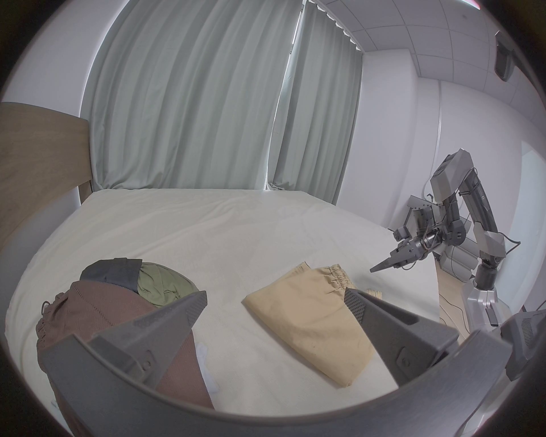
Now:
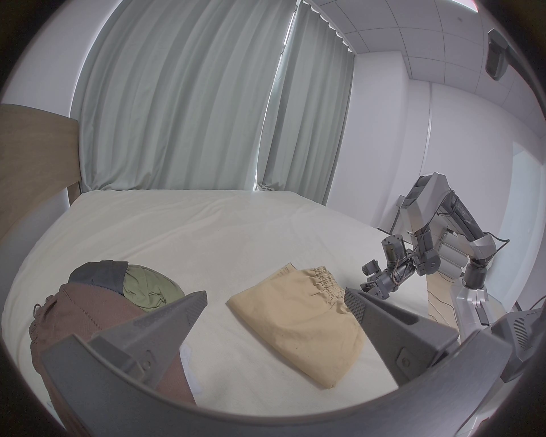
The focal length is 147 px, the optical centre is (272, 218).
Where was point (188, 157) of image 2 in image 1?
[199, 157]
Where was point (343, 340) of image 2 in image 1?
[359, 339]
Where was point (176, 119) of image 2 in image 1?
[187, 119]
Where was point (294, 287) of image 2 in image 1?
[309, 285]
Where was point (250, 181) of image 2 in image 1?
[261, 181]
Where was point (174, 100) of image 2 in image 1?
[184, 100]
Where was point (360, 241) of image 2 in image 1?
[372, 241]
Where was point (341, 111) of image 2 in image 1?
[350, 110]
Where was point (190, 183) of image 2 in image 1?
[201, 183]
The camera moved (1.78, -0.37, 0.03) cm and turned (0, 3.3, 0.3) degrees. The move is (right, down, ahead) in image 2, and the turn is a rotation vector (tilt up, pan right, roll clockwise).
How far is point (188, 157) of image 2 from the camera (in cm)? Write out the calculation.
Match in image 1: (199, 157)
Lens distortion: too large to triangulate
Estimated depth ≈ 97.7 cm
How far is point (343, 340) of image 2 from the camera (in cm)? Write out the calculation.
Match in image 1: (359, 339)
Lens distortion: too large to triangulate
Estimated depth ≈ 19.3 cm
